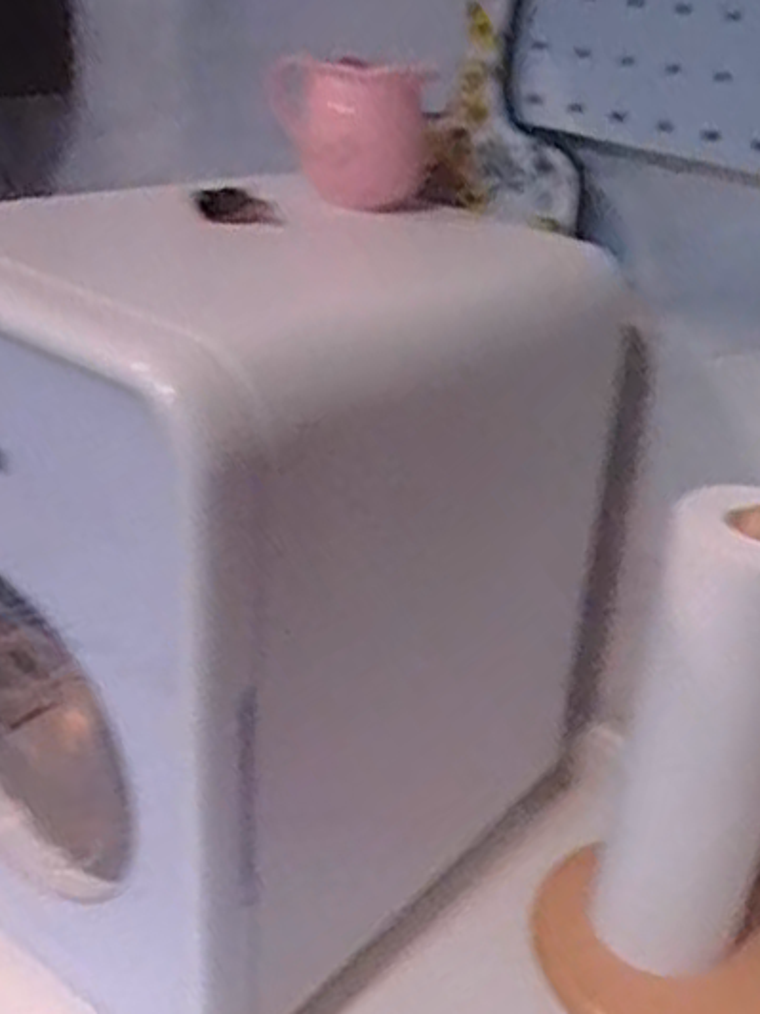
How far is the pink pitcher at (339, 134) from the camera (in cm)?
65.7
